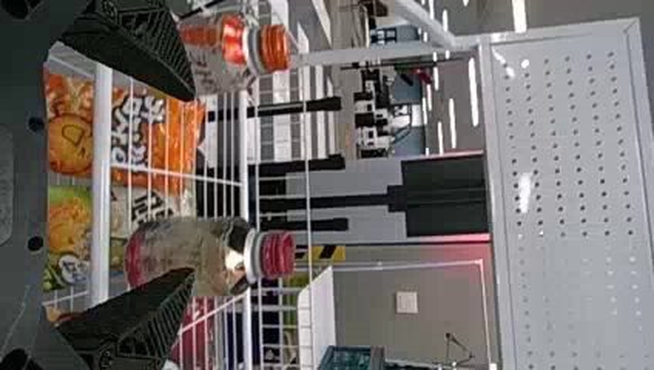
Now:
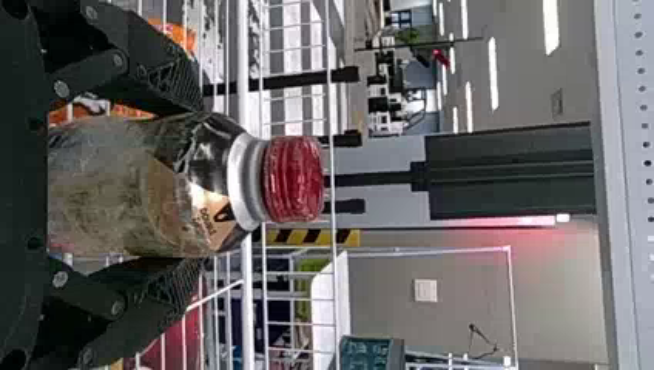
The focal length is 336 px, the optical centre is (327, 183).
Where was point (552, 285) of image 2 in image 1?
hidden
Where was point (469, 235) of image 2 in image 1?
[446, 249]
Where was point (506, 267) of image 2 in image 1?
[479, 279]
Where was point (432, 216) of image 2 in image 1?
[409, 234]
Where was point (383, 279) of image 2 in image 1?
[367, 292]
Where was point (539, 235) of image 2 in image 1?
hidden
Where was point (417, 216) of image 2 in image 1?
[395, 234]
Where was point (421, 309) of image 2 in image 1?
[403, 319]
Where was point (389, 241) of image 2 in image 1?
[372, 255]
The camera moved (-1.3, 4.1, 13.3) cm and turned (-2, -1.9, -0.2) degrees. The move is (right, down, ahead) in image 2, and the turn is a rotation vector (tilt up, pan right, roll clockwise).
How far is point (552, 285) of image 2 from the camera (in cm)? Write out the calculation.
Match in image 1: hidden, so can't triangulate
Estimated depth ≈ 174.7 cm
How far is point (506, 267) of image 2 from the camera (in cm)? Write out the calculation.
Match in image 1: (479, 279)
Lens distortion: small
With the camera's turn undone = (479, 279) rotated by (2, 1.9, 0.2) degrees = (491, 268)
Disparity in x = 491 - 506 = -15 px
Pixels from centre = 491 - 327 = 164 px
Depth = (focal length * move right - pixels from centre * move ahead) / disparity = (336 * (-1.3) - 164 * 13.3) / (-15) = (-436.8 - 2181.2) / (-15) = -2618 / (-15) = 174.5 cm
